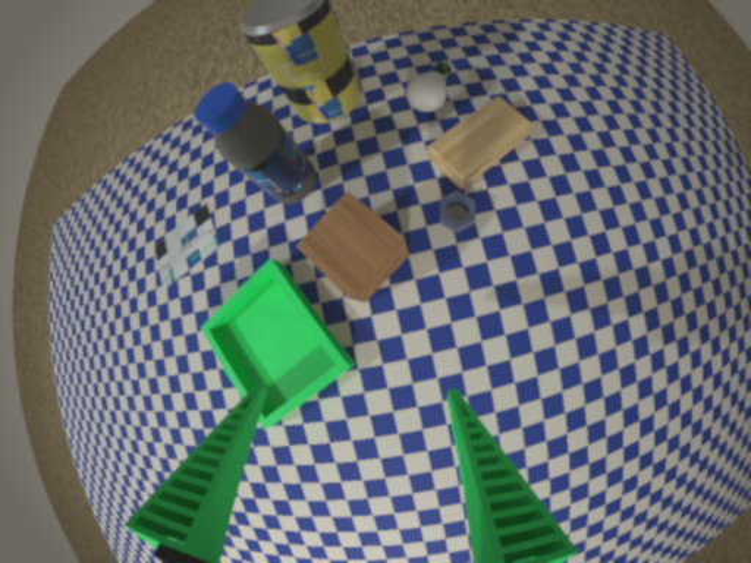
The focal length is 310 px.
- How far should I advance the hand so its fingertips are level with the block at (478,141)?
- 13.0 cm
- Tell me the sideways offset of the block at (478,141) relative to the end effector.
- 8.8 cm right
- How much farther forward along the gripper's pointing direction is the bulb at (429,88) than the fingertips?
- 15.0 cm
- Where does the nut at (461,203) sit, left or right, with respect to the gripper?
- Right
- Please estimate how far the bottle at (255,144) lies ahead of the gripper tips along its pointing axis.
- 8.0 cm
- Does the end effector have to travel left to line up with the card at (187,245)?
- Yes
